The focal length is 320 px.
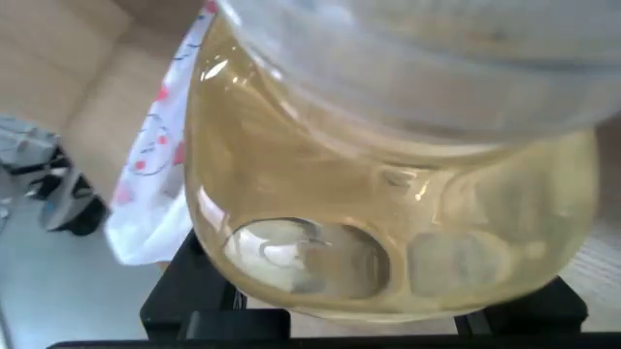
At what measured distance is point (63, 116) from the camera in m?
0.727

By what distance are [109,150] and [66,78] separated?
0.856 feet

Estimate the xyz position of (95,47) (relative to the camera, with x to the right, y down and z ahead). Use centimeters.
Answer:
(-48.3, -28.5, 70.9)

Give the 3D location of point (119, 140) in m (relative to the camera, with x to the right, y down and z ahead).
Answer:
(-0.352, -0.062, 0.585)

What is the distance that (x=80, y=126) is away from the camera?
694mm

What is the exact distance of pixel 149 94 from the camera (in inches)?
23.36

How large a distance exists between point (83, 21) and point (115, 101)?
19.9 cm

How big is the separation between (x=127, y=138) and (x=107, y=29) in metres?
0.320

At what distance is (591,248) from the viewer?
0.230 metres

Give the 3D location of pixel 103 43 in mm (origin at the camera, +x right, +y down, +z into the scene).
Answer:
(-470, -296, 715)

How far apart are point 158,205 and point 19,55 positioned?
1.769 ft

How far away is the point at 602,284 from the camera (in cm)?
22.0

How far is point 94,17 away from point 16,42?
150mm

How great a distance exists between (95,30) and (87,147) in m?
0.274

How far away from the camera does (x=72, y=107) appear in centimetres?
72.8

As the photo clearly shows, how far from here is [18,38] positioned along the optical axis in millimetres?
623

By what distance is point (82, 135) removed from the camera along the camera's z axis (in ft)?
2.195

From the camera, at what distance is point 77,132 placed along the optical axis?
68.7 cm
